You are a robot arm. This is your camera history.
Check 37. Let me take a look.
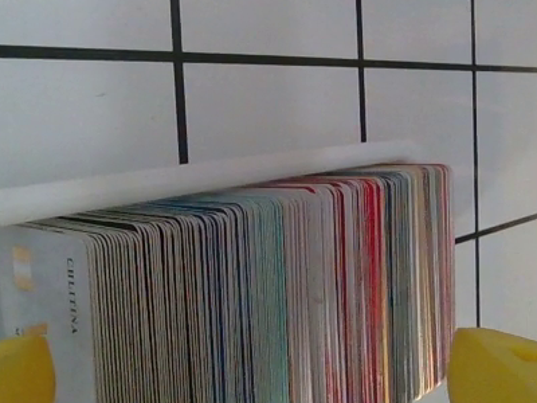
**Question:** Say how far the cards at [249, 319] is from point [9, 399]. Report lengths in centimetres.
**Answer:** 7.5 centimeters

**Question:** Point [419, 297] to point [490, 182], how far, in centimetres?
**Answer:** 16.7 centimeters

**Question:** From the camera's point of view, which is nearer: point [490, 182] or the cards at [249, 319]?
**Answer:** the cards at [249, 319]

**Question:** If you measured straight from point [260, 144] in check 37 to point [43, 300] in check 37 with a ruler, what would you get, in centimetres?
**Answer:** 11.4 centimeters

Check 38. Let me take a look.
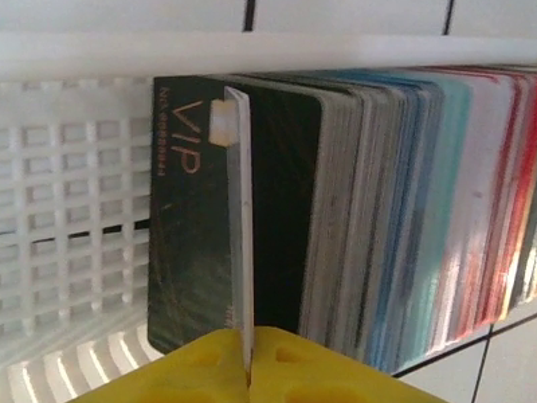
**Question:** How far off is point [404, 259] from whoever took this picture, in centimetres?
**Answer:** 14.4 centimeters

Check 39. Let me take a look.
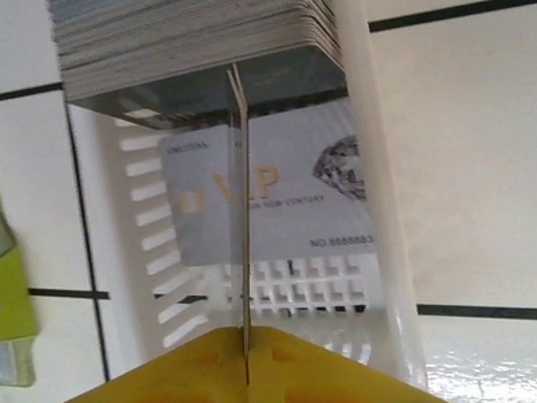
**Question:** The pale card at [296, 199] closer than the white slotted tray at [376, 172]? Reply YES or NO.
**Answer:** NO

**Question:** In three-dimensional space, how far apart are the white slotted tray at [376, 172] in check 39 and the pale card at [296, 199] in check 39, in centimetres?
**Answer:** 5.3 centimeters

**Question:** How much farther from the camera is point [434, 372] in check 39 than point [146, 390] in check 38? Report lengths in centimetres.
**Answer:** 12.4 centimeters

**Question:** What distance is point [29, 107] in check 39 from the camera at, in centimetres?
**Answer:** 24.7 centimeters

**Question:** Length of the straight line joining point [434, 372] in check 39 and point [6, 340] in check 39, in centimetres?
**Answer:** 19.3 centimeters

